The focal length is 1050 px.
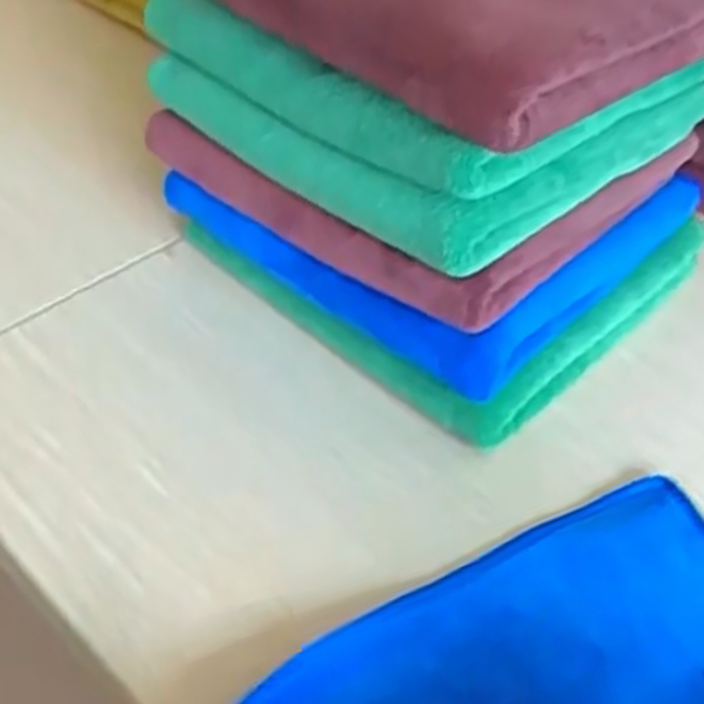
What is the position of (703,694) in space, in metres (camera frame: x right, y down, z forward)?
(0.117, 0.115, 0.355)

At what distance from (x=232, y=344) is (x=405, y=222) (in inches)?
5.33

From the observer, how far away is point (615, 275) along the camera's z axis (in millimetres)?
441

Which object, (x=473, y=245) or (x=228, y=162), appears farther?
(x=228, y=162)

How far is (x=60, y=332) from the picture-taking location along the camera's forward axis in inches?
18.04

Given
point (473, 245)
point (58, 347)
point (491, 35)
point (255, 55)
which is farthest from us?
point (58, 347)

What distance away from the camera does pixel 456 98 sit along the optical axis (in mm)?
310

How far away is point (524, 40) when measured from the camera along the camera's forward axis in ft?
1.043

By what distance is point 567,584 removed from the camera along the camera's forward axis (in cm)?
37.5

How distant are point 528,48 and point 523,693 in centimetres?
20.9

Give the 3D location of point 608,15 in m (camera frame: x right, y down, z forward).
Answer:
(0.084, -0.111, 0.340)

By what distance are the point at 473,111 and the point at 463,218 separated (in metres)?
0.043

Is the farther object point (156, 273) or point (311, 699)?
point (156, 273)

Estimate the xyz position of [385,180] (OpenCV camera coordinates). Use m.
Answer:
(0.012, -0.059, 0.363)

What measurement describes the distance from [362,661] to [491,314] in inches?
4.98

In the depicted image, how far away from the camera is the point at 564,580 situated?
1.233 ft

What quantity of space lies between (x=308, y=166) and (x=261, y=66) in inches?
1.64

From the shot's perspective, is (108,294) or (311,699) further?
(108,294)

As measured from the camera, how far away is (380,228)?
0.375 metres

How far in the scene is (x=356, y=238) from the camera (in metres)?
0.389

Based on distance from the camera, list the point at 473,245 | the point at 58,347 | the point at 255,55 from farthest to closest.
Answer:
the point at 58,347 → the point at 255,55 → the point at 473,245

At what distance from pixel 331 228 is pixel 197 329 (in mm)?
102

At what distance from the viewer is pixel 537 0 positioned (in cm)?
34.0
